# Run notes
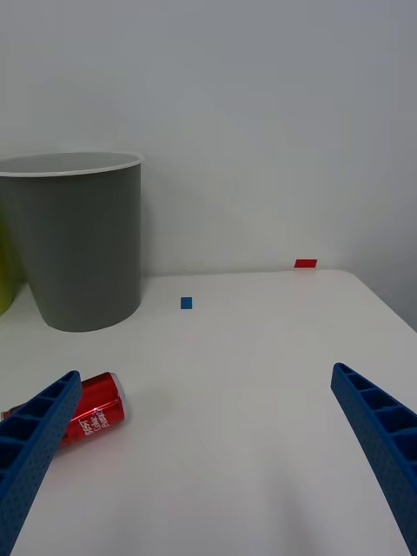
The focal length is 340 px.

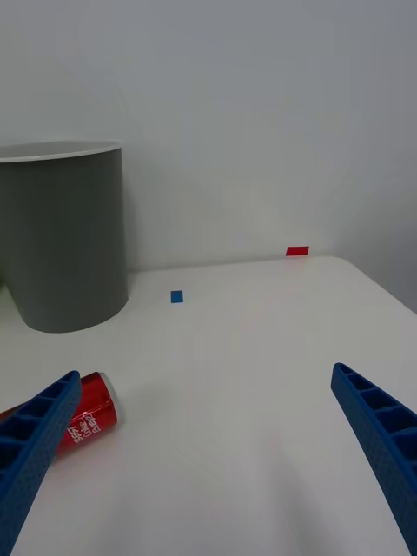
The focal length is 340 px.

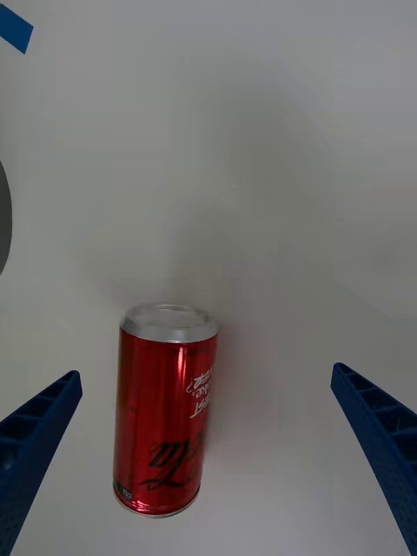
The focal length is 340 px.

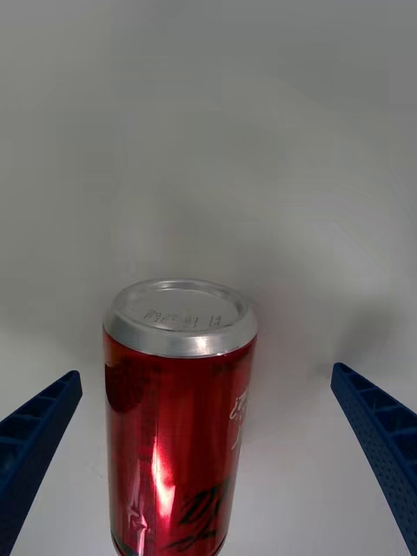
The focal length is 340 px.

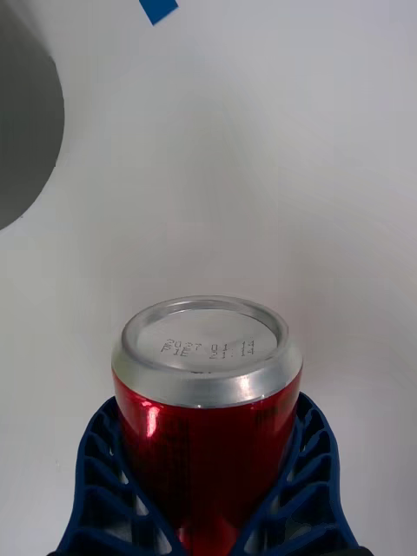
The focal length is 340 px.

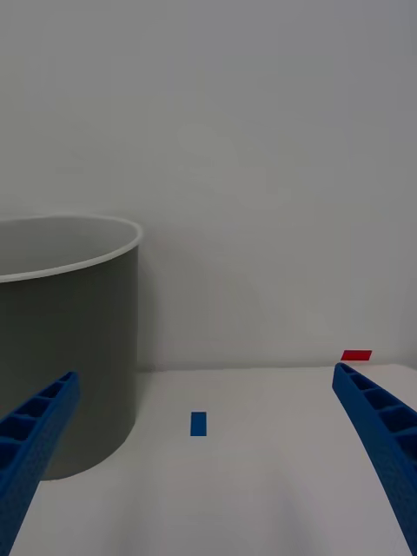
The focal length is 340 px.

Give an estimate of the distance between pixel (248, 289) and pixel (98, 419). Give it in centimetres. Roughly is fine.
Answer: 24 centimeters
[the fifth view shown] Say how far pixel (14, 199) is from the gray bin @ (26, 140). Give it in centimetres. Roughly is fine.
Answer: 4 centimeters
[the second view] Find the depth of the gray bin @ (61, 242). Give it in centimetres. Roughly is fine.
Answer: 40 centimeters
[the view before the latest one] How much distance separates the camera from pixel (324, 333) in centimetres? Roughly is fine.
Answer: 18 centimeters
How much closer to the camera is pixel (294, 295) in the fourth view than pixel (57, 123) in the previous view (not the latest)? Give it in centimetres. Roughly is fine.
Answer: 8 centimeters
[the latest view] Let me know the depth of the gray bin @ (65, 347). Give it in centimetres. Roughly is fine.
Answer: 28 centimeters
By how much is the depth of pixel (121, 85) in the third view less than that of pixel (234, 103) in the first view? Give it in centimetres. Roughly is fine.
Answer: 33 centimeters
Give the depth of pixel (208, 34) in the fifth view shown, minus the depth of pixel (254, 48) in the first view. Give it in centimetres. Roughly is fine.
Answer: -30 centimeters
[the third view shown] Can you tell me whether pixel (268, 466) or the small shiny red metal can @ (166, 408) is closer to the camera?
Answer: the small shiny red metal can @ (166, 408)
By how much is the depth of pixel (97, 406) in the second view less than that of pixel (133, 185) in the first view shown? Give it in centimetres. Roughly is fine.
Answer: 15 centimeters
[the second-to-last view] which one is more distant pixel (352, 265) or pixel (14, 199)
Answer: pixel (14, 199)
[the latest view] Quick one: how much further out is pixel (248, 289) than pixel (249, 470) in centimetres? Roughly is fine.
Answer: 12 centimeters
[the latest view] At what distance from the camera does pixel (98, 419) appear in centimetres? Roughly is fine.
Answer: 34 centimeters
